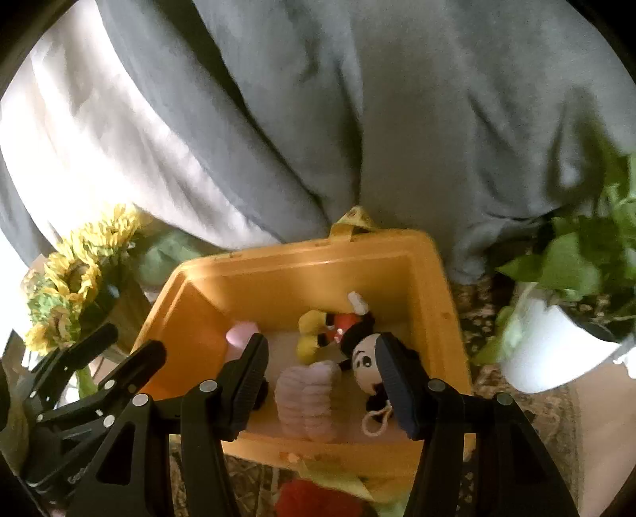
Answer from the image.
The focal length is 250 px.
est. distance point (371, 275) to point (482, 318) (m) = 0.179
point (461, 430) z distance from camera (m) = 0.052
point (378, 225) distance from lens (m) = 0.219
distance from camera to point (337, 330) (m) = 0.271
